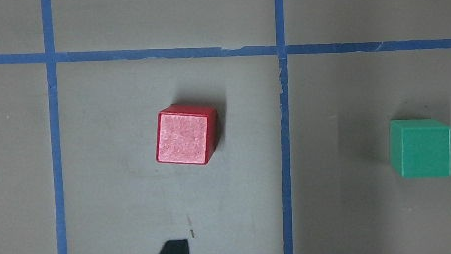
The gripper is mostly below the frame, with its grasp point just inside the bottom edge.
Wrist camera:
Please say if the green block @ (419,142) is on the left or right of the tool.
right
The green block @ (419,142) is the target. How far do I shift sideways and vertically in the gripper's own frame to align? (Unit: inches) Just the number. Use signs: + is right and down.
[4.4, 1.3]
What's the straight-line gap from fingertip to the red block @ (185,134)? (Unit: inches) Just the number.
11.9
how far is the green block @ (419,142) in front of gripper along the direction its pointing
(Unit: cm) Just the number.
28.5
